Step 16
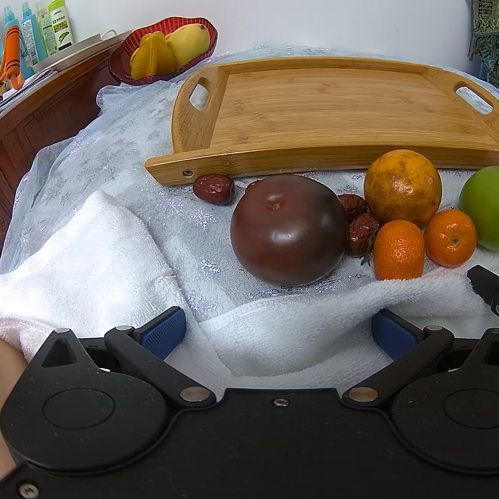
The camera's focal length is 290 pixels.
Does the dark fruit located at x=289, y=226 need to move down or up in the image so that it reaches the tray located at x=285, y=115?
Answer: Up.
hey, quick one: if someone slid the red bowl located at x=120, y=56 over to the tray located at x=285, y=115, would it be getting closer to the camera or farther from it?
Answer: Closer.
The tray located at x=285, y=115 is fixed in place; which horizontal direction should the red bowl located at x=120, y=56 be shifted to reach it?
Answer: Right.
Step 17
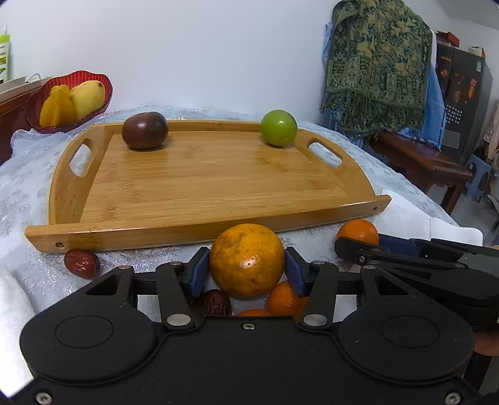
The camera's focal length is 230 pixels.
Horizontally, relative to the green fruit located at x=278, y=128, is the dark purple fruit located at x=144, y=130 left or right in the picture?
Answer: Left.
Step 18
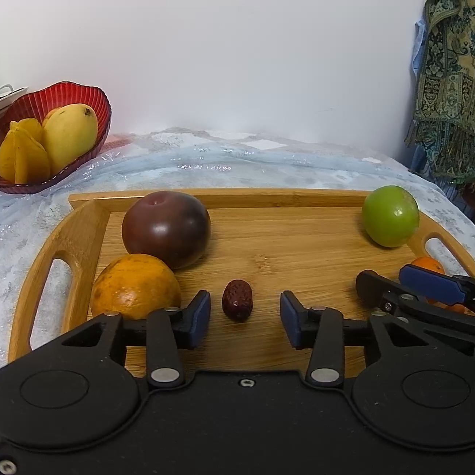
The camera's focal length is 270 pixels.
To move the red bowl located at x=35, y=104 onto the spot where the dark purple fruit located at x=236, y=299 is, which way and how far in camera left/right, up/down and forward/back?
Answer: Right by 347 mm; down by 252 mm; back by 154 mm.
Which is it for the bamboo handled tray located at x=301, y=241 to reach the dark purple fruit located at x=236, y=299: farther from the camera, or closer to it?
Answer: Closer.
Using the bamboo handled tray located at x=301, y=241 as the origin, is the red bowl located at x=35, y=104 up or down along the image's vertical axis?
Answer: Up.
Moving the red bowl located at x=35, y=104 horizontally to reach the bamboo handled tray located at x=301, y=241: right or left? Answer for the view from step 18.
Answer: Right.
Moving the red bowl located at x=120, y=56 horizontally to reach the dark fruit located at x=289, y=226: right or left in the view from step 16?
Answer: Right.
